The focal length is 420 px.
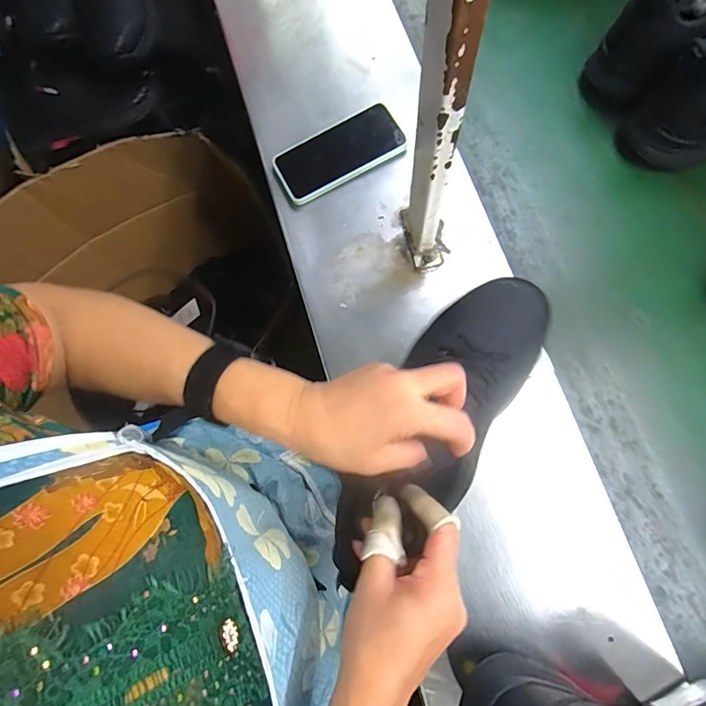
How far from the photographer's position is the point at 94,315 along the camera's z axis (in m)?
0.29

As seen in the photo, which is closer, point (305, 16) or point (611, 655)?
point (611, 655)

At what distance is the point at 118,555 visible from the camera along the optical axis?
0.578 feet

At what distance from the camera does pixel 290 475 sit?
17.49 inches

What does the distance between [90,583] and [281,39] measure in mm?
676

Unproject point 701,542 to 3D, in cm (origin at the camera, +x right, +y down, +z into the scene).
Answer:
(34.9, 19.0, 42.4)

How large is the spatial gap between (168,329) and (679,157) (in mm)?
599

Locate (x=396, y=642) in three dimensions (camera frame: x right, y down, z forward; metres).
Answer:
(0.025, 0.169, 0.247)

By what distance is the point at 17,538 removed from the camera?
15.7 centimetres

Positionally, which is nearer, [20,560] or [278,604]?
[20,560]

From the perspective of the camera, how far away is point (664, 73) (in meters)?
0.47

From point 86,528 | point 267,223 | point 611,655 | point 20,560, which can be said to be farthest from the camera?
point 267,223

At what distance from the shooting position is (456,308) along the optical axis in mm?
422

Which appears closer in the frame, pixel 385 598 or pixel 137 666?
pixel 137 666

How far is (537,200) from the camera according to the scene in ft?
1.71

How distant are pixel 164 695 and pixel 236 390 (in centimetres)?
15.7

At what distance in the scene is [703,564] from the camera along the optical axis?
16.51 inches

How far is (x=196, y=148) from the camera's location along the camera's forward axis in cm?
82.4

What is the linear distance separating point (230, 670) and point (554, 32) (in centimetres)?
77.0

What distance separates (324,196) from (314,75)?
0.592 feet

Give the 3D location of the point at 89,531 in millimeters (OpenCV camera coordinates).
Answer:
(-108, 74, 174)

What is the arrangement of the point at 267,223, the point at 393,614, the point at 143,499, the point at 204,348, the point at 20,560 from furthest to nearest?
the point at 267,223
the point at 204,348
the point at 393,614
the point at 143,499
the point at 20,560

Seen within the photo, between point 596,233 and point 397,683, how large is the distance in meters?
0.50
